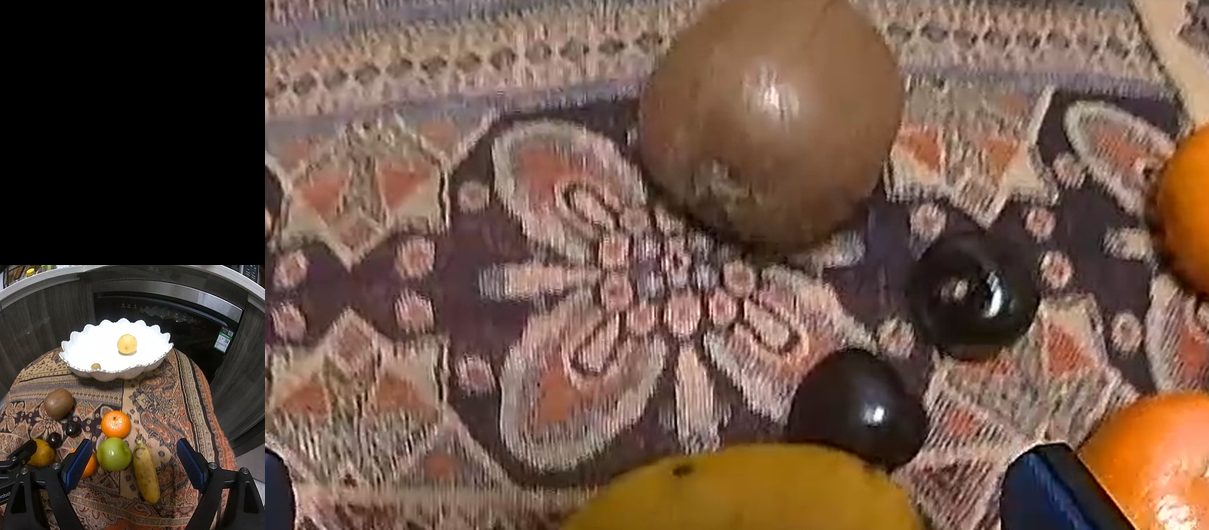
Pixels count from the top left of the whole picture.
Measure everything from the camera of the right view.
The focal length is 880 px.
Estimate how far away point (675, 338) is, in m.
0.195
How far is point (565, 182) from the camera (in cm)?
21.7
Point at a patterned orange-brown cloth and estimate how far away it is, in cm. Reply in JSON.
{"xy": [372, 30], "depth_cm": 24.8}
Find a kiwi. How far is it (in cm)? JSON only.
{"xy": [769, 112], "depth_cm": 17.4}
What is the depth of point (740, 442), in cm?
18.1
